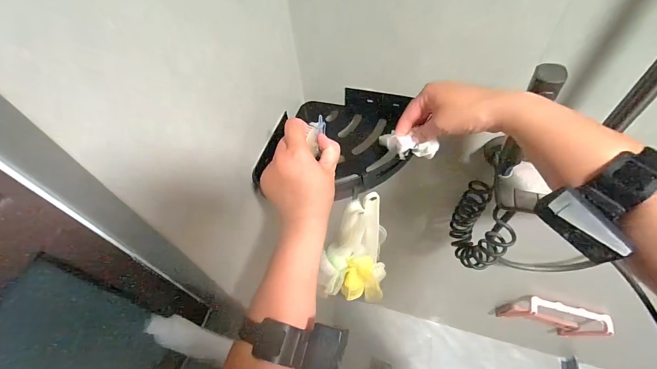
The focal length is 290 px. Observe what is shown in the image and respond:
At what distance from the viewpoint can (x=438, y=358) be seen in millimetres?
1283

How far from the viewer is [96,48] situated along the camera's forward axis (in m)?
0.198

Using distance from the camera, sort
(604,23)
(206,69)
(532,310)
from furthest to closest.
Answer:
(532,310) > (604,23) > (206,69)

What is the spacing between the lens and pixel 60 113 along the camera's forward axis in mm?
175

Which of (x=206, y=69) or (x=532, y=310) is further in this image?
(x=532, y=310)

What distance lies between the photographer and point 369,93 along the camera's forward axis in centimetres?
50.6

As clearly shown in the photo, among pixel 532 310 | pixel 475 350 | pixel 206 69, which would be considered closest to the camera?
pixel 206 69

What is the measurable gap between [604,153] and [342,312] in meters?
1.372

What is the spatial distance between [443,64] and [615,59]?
192 millimetres

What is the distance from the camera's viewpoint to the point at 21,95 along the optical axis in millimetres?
153

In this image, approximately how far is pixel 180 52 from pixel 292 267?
0.799 ft

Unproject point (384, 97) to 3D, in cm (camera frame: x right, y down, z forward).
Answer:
(9.5, -14.8, 50.1)

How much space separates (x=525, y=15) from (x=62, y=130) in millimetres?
475

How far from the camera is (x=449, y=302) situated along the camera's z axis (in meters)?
1.339

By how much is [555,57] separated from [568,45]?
0.017 m

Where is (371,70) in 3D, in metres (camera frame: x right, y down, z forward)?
(0.073, -0.193, 0.498)

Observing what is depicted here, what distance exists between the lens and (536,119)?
288mm

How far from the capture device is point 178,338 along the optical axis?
0.367 m

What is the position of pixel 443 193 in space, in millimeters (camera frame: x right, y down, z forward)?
(489, 40, 1250)

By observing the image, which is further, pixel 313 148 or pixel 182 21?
pixel 313 148

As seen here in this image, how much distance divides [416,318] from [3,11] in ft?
4.994

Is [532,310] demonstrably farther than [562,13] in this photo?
Yes

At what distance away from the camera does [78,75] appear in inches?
7.33
